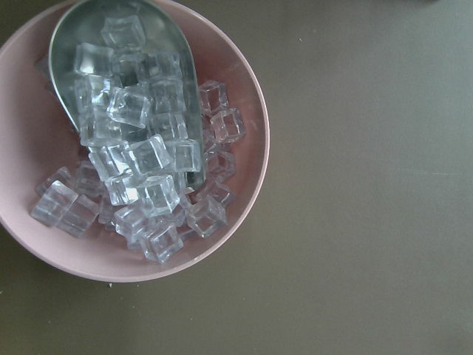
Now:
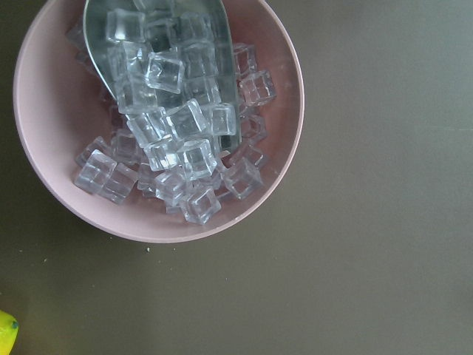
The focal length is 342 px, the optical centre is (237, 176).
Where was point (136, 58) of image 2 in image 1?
[102, 91]
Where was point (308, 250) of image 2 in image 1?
[278, 291]
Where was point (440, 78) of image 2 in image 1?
[413, 122]
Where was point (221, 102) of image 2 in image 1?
[187, 138]
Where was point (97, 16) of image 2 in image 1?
[64, 49]
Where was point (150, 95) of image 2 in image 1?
[115, 128]
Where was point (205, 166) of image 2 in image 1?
[165, 203]
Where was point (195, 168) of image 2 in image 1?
[156, 205]
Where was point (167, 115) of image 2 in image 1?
[130, 149]
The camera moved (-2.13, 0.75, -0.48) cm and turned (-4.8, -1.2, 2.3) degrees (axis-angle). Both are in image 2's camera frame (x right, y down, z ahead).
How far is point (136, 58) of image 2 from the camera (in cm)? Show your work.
Same point in image 1: (102, 91)
Lens distortion: small
Corrected for the turn = (102, 91) rotated by (4.8, 1.2, -2.3) degrees = (103, 66)
Parallax in x = 103 - 136 = -33 px
Pixels from centre = 103 - 237 = -134 px
Depth = (focal length * move right - pixels from centre * move ahead) / parallax = (342 * (-2.13) - (-134) * (-0.48)) / (-33) = (-728.46 - 64.32) / (-33) = -792.78 / (-33) = 24.0 cm
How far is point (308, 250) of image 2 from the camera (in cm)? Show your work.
Same point in image 1: (278, 291)
Lens distortion: small
Corrected for the turn = (278, 291) rotated by (4.8, 1.2, -2.3) degrees = (288, 258)
Parallax in x = 288 - 308 = -20 px
Pixels from centre = 288 - 237 = 51 px
Depth = (focal length * move right - pixels from centre * move ahead) / parallax = (342 * (-2.13) - 51 * (-0.48)) / (-20) = (-728.46 - (-24.48)) / (-20) = -703.98 / (-20) = 35.2 cm
